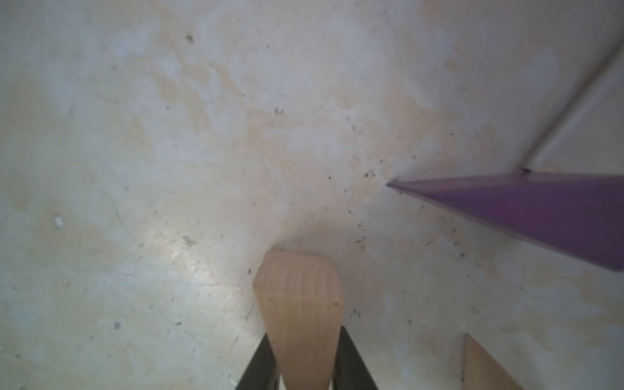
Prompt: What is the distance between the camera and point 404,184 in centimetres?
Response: 8.0

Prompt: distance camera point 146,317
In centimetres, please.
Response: 9.4

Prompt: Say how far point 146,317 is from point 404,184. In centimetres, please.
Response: 11.8

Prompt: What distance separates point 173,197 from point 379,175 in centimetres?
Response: 8.0

